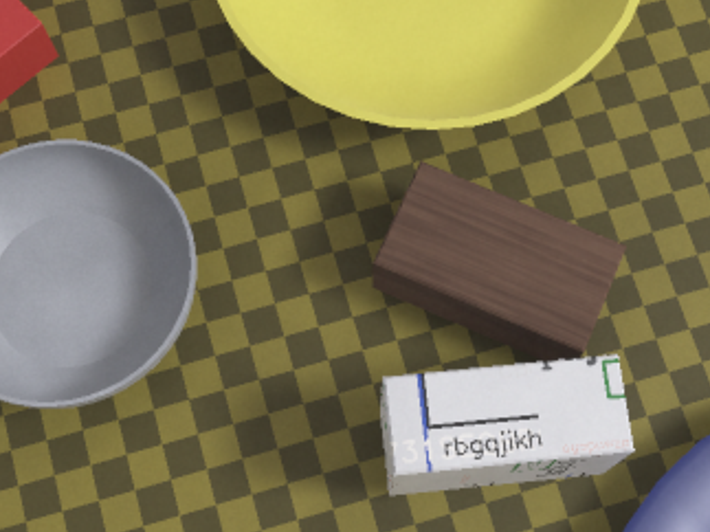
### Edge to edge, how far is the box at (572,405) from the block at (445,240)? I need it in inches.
0.2

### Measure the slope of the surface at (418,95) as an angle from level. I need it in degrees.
37

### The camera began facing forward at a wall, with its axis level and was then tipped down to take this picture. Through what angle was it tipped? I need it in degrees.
72

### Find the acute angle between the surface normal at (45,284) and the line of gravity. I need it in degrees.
0

